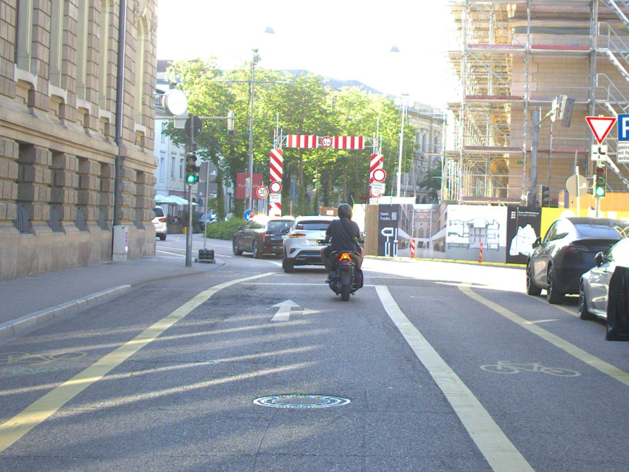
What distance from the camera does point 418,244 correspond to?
166 feet

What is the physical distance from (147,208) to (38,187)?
1554 cm

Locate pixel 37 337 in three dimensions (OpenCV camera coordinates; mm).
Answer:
(-3446, 1253, 17228)

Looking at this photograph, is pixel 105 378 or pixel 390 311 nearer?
pixel 105 378

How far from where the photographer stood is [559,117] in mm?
56270

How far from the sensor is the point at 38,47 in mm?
28700

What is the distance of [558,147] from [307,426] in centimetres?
4771

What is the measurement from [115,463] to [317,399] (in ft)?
10.4

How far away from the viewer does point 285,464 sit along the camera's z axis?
8521mm

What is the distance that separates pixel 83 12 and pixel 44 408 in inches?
896

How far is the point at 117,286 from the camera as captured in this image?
88.7 ft

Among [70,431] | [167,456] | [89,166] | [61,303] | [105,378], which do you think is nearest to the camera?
[167,456]

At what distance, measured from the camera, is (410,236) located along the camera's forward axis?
50963 millimetres

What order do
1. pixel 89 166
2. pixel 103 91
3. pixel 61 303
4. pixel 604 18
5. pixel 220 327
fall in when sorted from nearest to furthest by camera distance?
pixel 220 327
pixel 61 303
pixel 89 166
pixel 103 91
pixel 604 18

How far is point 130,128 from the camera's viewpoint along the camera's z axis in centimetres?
3944

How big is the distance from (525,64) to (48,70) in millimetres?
31160

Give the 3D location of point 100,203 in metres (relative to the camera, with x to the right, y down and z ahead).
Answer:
(-5.45, -0.82, 35.22)

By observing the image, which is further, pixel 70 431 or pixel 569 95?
pixel 569 95

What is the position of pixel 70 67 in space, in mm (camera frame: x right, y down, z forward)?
(-5652, -3870, 31979)

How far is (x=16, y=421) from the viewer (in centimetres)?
1026

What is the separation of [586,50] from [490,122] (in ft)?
38.8

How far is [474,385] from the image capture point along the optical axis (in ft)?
41.2

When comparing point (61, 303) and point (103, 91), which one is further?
point (103, 91)
